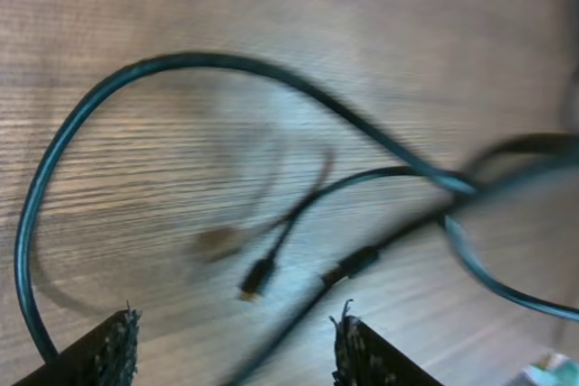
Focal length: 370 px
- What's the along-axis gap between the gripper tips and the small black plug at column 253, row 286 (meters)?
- 0.108 m
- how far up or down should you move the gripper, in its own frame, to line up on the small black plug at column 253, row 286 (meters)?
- 0.073 m down
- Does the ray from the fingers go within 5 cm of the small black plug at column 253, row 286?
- no
